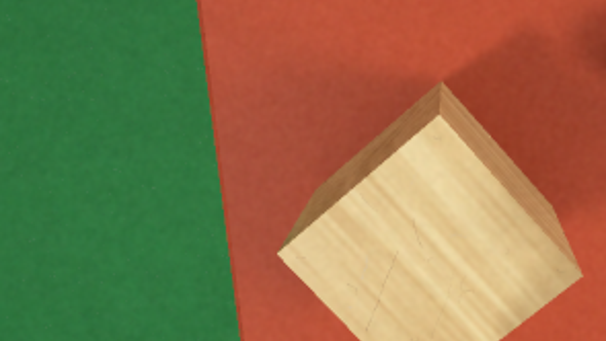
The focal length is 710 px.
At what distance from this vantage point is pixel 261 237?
0.235 metres

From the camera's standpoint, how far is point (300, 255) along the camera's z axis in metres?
0.177

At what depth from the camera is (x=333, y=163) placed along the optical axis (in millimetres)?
224

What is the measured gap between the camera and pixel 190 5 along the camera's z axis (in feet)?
3.571

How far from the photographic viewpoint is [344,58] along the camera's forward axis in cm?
21.4

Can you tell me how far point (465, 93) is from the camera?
210mm

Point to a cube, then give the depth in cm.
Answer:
(430, 243), 17.0 cm
